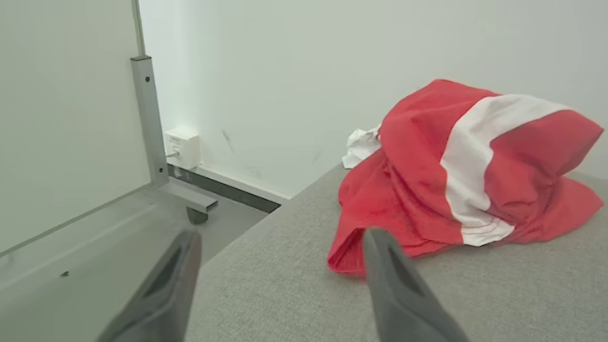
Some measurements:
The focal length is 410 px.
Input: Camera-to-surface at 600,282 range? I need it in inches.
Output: Approximately 12.0 inches.
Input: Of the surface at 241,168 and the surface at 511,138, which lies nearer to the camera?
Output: The surface at 511,138.
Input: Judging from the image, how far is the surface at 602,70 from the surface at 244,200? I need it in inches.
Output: Approximately 30.6 inches.
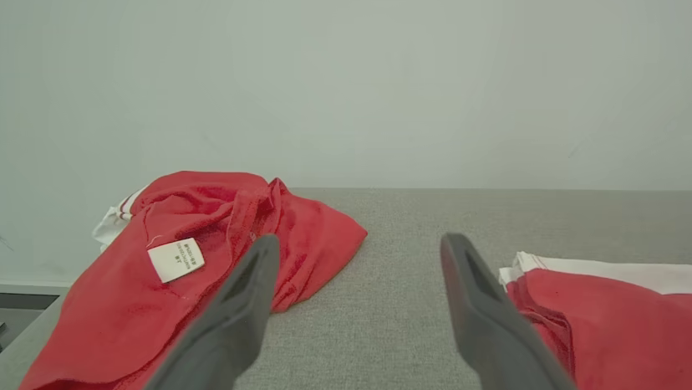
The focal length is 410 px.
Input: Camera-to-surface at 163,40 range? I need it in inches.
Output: Approximately 25.1 inches.
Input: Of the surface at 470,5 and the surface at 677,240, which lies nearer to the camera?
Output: The surface at 677,240.
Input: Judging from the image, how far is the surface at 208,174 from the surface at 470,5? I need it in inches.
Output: Approximately 16.8 inches.
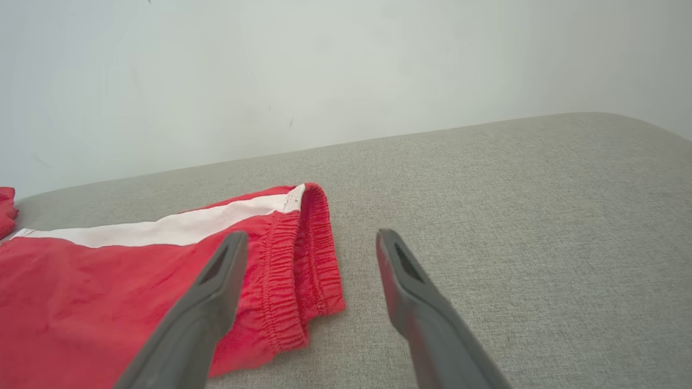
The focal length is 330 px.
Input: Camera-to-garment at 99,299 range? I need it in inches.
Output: Approximately 8.5 inches.
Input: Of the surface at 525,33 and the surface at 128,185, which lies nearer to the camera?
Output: The surface at 128,185.
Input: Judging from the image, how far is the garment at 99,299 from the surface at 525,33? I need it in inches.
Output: Approximately 26.4 inches.
